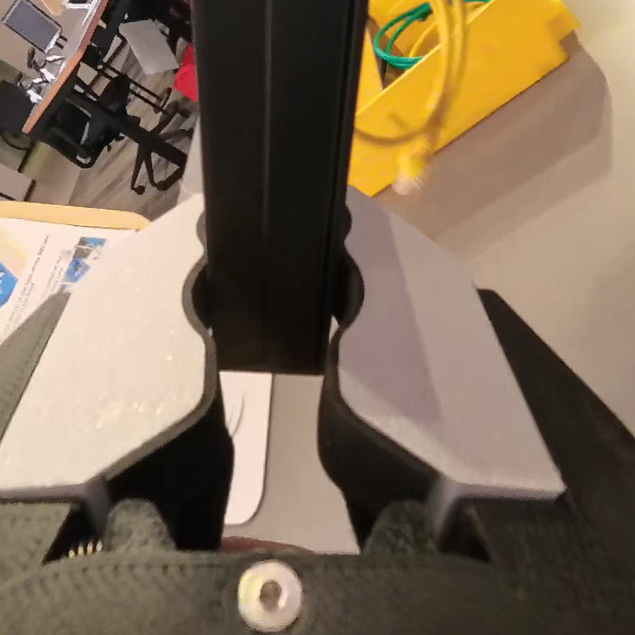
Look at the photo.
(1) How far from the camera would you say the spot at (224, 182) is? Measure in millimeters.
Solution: 79
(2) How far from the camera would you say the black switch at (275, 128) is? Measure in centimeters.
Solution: 7
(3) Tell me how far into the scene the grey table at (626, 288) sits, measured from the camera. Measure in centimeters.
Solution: 35
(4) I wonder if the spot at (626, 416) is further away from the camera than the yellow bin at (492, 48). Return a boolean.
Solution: false
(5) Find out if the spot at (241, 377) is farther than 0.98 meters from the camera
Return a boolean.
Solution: false
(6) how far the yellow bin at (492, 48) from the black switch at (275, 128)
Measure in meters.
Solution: 0.41
